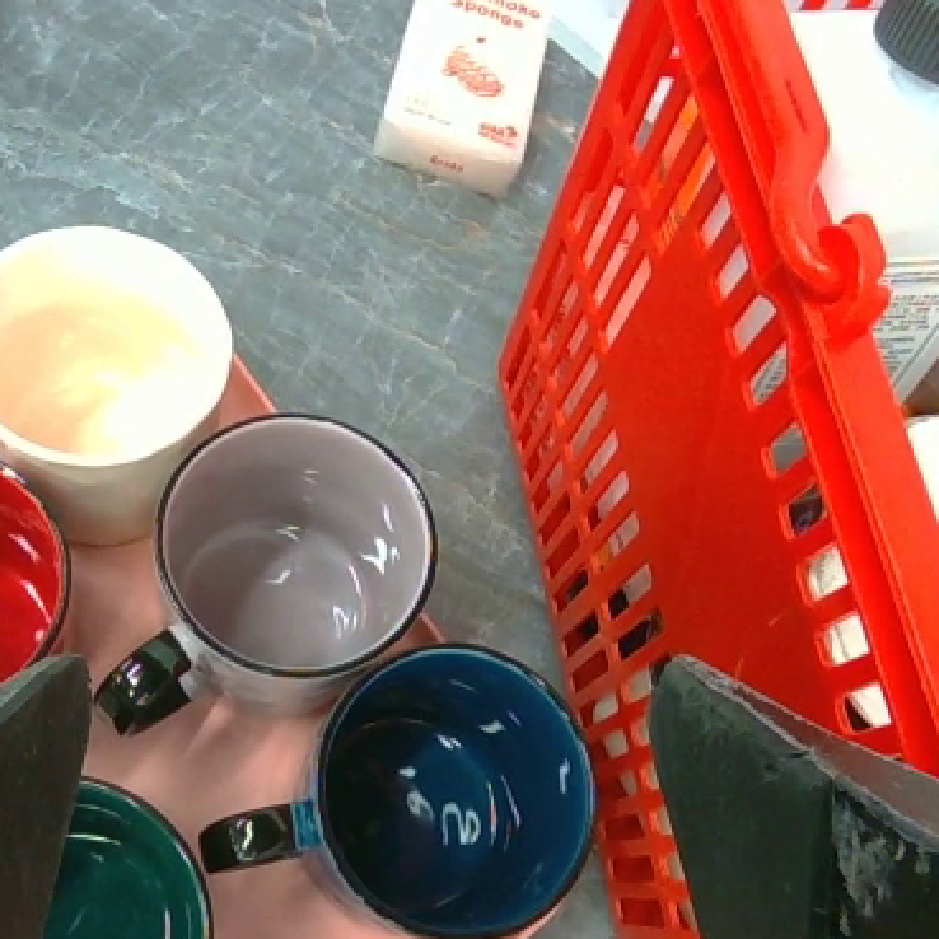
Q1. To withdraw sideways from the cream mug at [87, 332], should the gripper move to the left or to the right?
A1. right

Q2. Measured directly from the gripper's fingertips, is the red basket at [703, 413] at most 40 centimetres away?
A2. yes

